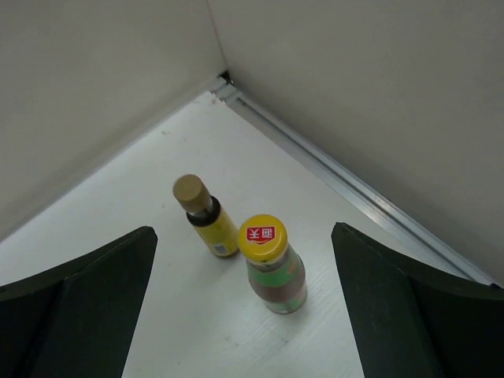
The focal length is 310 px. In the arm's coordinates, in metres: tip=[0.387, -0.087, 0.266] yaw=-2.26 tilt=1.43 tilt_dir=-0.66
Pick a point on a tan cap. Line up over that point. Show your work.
Tan cap: pixel (191, 193)
Where the gripper would land: (274, 285)
Error right in the picture ≈ -0.068 m
Error up in the picture ≈ 0.080 m
Picture right, in the arm's axes = (cos(yaw), sin(yaw)) = (cos(-2.26), sin(-2.26)) = (-0.636, -0.772)
Picture up, in the arm's axes = (-sin(yaw), cos(yaw)) = (0.772, -0.636)
Move = error right * picture right + error up * picture up = -0.068 * (-0.636, -0.772) + 0.080 * (0.772, -0.636) = (0.105, 0.002) m
Target = tip + move = (0.387, -0.087) + (0.105, 0.002) = (0.492, -0.085) m
Length of the move = sqrt(0.105^2 + 0.002^2) = 0.105 m
Lined up to begin with (within 0.02 m)? 0.105 >= 0.02, so no
